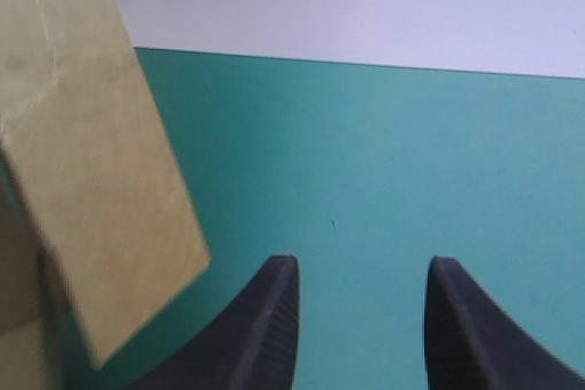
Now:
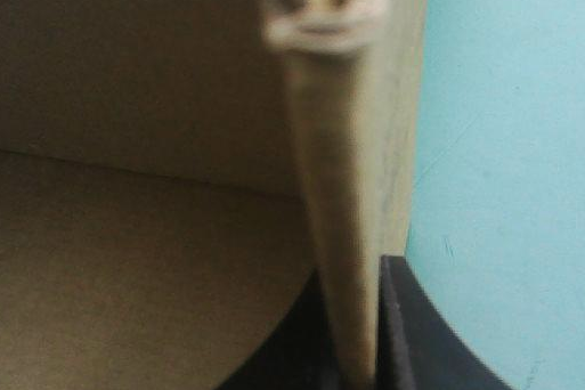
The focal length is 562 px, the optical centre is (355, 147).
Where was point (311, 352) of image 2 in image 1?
on the gripper
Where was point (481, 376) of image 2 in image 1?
on the gripper
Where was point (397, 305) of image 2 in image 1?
on the gripper
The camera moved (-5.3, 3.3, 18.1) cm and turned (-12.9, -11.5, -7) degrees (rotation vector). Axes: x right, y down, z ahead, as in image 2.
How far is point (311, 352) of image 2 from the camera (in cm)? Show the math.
Same point in image 1: it moves with the camera, so can't triangulate
Depth by eye ~ 8.1 cm
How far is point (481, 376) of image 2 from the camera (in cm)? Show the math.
Same point in image 1: it moves with the camera, so can't triangulate
Depth by eye ~ 7.6 cm
